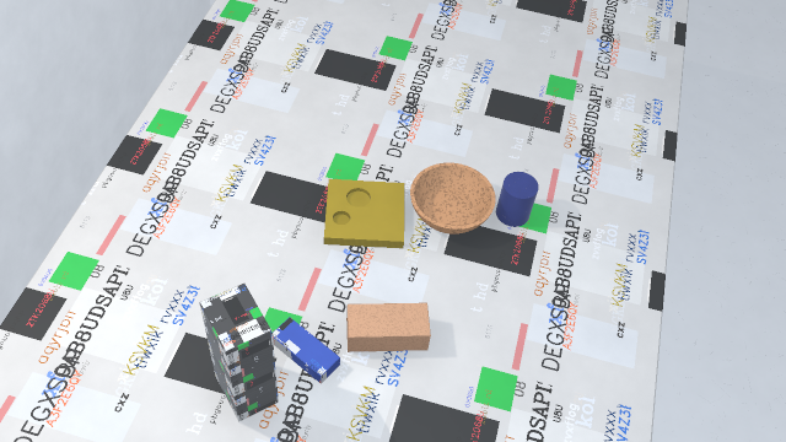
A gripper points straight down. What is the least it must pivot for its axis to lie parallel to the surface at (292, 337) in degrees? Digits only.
90
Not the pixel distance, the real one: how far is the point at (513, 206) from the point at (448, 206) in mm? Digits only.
84
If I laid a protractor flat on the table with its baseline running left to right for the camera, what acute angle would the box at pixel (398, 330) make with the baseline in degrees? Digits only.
4
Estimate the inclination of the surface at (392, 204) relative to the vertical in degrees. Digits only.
90
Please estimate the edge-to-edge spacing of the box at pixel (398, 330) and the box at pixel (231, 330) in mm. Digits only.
93
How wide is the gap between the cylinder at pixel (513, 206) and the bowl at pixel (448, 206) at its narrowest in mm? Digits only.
7
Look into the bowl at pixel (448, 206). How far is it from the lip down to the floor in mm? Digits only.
29
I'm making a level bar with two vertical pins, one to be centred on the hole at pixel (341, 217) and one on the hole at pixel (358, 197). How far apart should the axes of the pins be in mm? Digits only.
39
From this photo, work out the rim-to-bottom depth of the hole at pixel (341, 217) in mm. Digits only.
7
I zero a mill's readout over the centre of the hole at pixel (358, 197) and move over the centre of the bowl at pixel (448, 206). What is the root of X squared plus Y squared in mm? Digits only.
116
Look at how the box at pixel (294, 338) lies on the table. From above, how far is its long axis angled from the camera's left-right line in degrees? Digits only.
40
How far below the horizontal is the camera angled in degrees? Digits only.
52
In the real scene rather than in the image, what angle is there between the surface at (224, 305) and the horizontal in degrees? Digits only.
0
